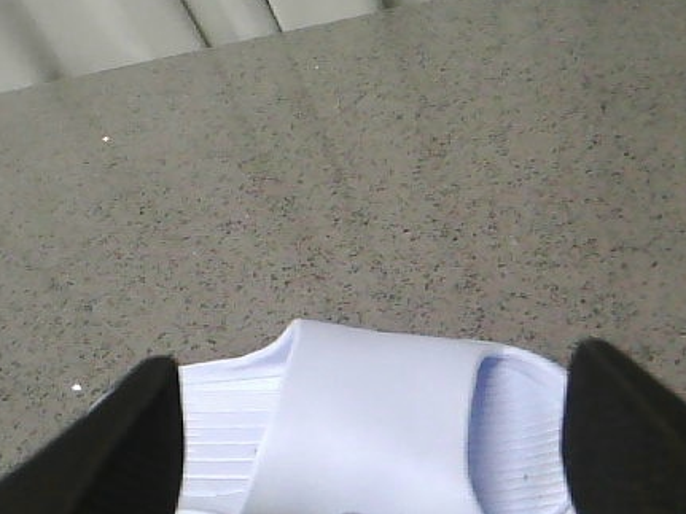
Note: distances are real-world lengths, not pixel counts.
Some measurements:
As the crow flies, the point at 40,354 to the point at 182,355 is 9.9 centimetres.
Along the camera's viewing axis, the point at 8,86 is 78.6 centimetres out.
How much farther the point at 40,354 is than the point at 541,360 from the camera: 15.5 centimetres.
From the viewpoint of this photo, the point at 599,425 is 10.0 centimetres away.
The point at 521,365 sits 32.5 centimetres from the camera.
